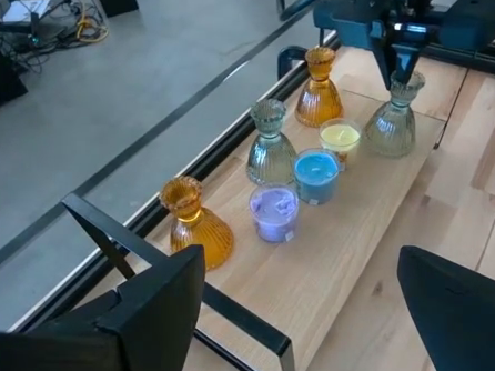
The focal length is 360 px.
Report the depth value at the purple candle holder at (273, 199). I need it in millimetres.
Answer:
381mm
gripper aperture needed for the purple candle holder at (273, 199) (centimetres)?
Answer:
4.7cm
